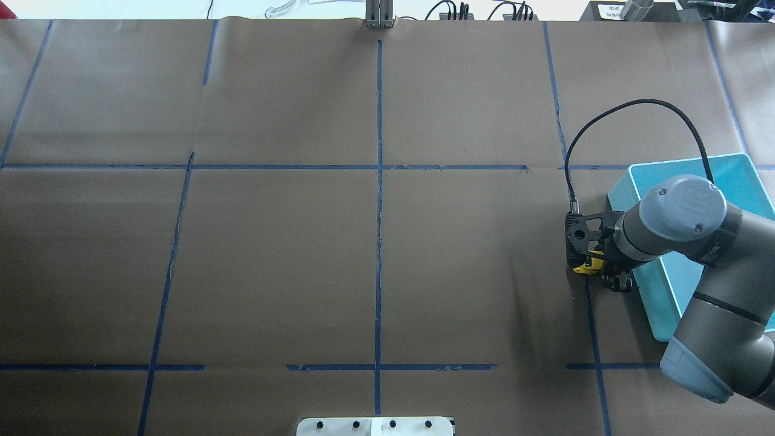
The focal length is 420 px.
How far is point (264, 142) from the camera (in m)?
0.921
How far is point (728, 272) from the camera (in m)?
0.479
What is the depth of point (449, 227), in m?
0.856
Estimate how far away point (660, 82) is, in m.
0.982
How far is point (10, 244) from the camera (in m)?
0.825
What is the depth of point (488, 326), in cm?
78.6
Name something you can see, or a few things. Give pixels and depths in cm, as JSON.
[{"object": "aluminium frame post", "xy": [379, 14], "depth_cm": 99.2}]
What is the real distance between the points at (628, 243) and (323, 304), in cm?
51.7
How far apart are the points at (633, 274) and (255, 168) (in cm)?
78.4
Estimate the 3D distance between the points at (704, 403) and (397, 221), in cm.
63.1
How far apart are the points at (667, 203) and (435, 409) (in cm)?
49.2
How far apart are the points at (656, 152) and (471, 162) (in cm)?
40.3
